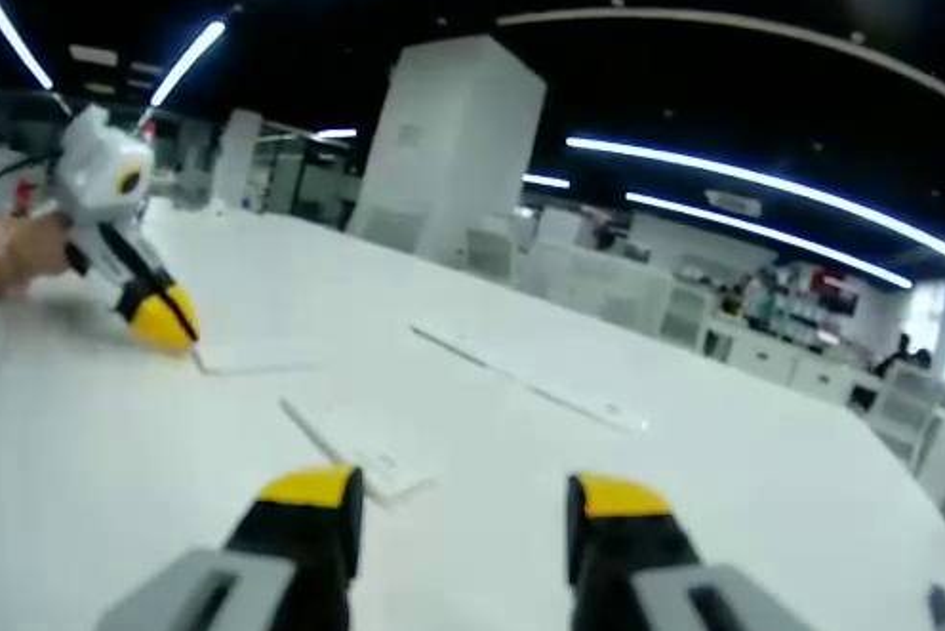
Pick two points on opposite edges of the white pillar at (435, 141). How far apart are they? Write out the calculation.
Physical size: about 138.3 cm
Endpoints: (379, 125), (526, 167)
Apparent size = sqrt((526 - 379)^2 + (167 - 125)^2) = 153 px
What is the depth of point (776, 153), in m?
3.14
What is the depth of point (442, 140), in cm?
301.2
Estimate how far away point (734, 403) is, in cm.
41.9
